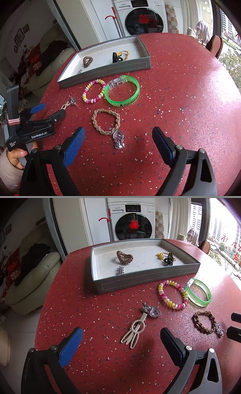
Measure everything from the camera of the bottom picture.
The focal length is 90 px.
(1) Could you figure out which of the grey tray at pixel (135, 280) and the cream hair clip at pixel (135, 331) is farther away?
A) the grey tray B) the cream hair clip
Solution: A) the grey tray
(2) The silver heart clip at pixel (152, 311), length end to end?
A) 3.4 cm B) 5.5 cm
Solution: A) 3.4 cm
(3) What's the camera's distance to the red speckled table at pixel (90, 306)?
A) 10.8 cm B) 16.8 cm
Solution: B) 16.8 cm
